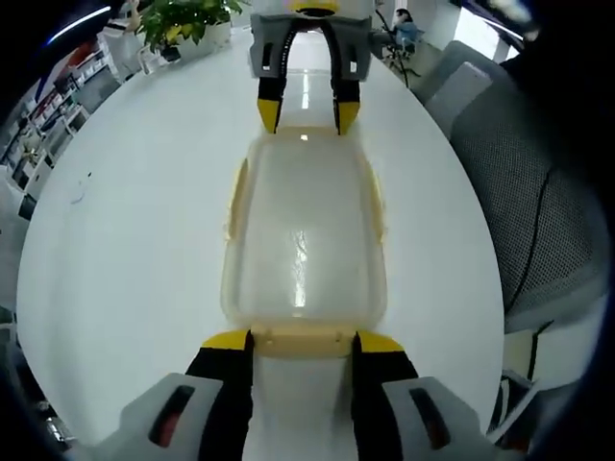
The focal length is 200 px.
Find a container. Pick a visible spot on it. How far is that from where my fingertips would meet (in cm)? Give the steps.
Where the fingertips would meet: at (300, 315), depth ≈ 12.4 cm
Container: at (304, 259), depth ≈ 14.2 cm
Forward = object depth − fingertip depth = 14.2 − 12.4 = 1.8 cm
Right of the fingertips ≈ 0.2 cm
Down from the fingertips ≈ -3.5 cm
Distance = √(forward² + right² + down²) = √(1.8² + 0.2² + (-3.5)²) = 3.9 cm
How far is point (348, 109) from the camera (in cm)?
15.8
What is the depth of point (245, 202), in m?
0.163
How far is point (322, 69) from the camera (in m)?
0.290
